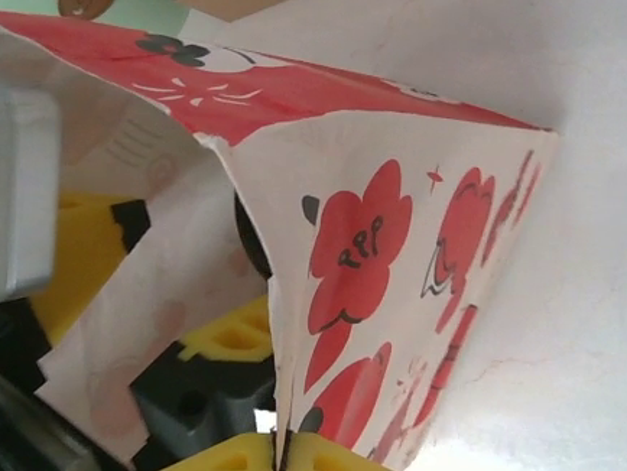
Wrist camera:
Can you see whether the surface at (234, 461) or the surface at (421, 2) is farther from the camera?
the surface at (421, 2)
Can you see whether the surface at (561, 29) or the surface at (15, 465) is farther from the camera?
the surface at (561, 29)
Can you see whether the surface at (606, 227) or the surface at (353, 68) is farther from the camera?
the surface at (353, 68)
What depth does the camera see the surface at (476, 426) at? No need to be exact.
33 cm
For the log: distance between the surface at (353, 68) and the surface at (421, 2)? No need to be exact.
5 cm
